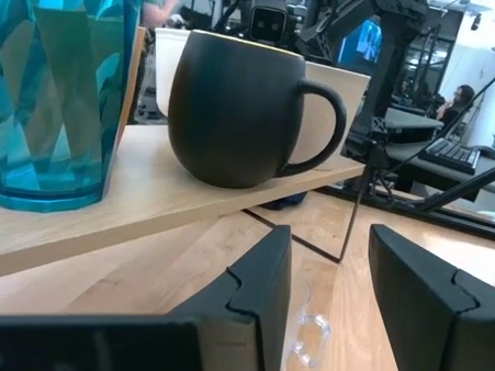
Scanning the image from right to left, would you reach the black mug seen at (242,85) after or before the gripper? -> After
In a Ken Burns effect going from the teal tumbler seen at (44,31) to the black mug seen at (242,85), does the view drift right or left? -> Right
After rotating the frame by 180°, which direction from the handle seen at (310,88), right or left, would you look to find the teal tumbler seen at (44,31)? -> Right
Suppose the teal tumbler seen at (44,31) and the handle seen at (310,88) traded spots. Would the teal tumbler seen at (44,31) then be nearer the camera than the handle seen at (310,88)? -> No
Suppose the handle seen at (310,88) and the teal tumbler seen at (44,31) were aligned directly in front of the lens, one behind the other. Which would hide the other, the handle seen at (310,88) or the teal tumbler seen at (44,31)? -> The teal tumbler
